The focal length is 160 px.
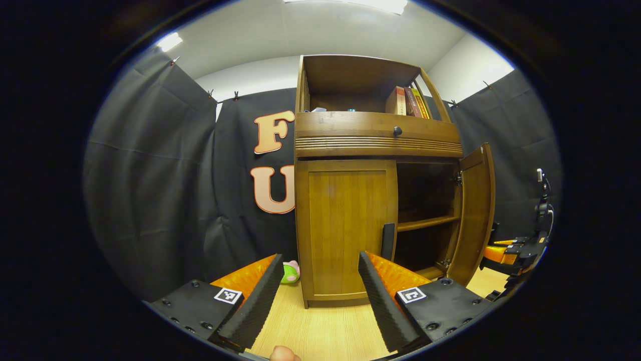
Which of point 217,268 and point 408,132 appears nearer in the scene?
point 408,132

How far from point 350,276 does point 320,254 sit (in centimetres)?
13.3

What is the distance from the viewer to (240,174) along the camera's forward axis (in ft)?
3.153

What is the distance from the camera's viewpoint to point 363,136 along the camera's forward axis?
41.5 centimetres

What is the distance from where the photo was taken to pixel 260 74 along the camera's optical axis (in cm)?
112.8

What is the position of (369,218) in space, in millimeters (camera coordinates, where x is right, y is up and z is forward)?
(138, -111, 415)

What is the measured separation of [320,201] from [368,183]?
14.1 centimetres

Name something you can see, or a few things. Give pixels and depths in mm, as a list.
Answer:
- cabinet (375, 135): 414 mm
- shelf (425, 223): 421 mm

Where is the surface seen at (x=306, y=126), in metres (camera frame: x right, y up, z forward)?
(-0.038, 0.178, 0.424)

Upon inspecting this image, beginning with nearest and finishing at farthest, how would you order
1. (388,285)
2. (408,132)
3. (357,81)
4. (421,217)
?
(388,285)
(408,132)
(421,217)
(357,81)

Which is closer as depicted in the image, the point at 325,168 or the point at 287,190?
the point at 325,168

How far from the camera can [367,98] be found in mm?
811

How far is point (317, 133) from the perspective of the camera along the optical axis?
419 mm

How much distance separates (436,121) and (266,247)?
47.15 inches

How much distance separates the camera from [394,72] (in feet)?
1.894

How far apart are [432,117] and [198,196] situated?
128.6 cm

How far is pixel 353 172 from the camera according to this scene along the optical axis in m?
0.418

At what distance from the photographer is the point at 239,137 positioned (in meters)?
0.971
